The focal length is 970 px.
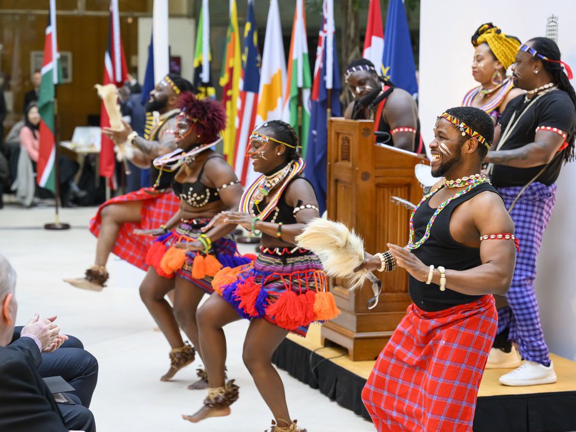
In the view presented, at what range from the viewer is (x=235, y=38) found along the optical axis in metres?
10.6

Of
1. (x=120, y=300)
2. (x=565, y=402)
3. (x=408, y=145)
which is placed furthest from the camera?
(x=120, y=300)

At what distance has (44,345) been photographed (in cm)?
325

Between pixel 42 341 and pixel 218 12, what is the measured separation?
43.9 feet

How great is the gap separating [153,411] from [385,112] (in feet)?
7.31

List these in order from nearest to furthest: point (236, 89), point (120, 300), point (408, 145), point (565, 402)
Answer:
point (565, 402), point (408, 145), point (120, 300), point (236, 89)

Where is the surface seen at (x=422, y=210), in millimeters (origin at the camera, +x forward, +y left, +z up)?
(3501, -484, 21)

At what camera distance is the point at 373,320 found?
5312mm

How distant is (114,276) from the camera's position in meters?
8.89

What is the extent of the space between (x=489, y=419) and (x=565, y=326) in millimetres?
1090

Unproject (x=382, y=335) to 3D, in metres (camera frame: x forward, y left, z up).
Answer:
(5.31, -0.51, -0.65)

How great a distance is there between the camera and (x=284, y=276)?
4410 millimetres

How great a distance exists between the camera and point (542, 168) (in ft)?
16.4

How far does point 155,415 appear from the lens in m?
5.11

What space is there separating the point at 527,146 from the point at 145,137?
4.30 metres

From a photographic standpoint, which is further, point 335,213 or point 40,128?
point 40,128

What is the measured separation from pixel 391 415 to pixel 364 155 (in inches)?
79.3

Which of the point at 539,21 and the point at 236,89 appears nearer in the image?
the point at 539,21

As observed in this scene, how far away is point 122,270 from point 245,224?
179 inches

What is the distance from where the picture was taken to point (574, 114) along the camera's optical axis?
485 cm

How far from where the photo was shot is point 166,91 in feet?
21.2

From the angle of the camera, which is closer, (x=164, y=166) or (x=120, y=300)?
(x=164, y=166)

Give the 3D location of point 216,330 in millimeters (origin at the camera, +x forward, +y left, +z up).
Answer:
(4569, 334, -535)
